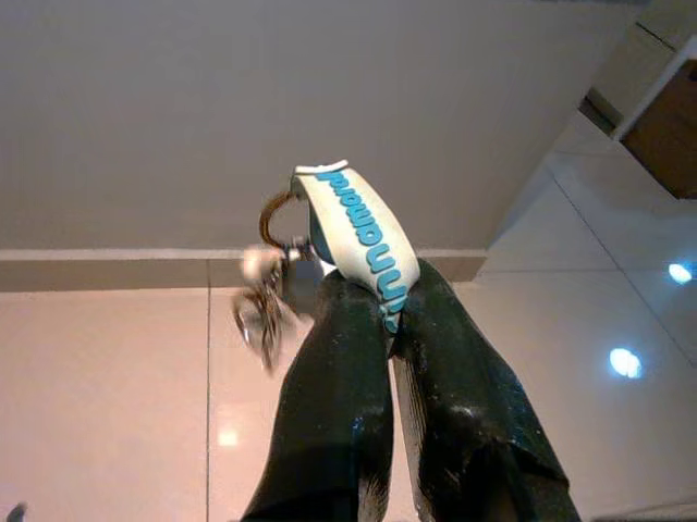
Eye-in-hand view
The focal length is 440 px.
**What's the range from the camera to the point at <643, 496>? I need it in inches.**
31.3in

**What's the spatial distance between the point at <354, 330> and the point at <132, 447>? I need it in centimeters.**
77.8cm

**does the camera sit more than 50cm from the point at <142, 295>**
yes

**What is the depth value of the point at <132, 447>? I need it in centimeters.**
70.3cm

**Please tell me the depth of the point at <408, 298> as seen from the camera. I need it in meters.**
0.078m

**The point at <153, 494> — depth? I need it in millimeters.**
674mm

